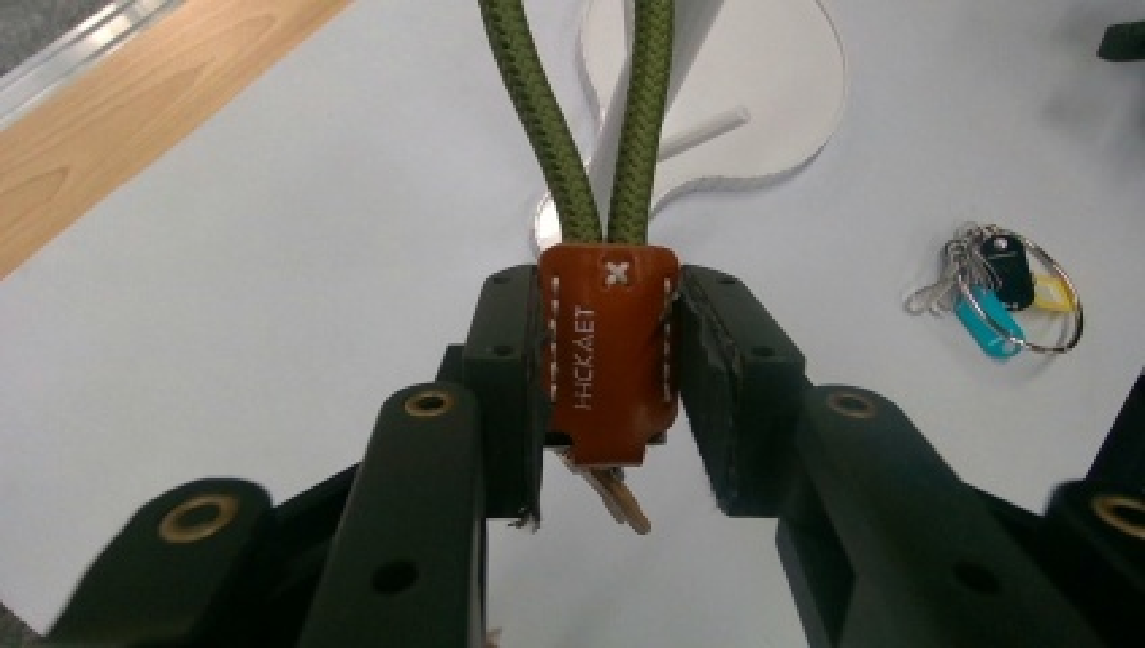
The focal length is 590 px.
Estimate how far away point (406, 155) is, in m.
0.32
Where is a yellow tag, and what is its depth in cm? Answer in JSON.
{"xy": [1051, 290], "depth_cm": 35.6}
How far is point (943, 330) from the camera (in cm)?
34.7
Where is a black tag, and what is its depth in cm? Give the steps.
Location: (1003, 249)
Edges: (998, 236), (1024, 307)
Span in the image = sqrt((1024 - 998)**2 + (307 - 236)**2) = 76 px
Physical span ~ 4.4 cm
Depth = focal length * physical span / span in the image = 590 * 4.4 / 76 = 34.2 cm
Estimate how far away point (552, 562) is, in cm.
28.6
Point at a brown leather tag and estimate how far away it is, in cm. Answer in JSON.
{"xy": [606, 282], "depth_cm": 10.6}
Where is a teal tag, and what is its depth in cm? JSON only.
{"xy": [995, 344], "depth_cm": 34.3}
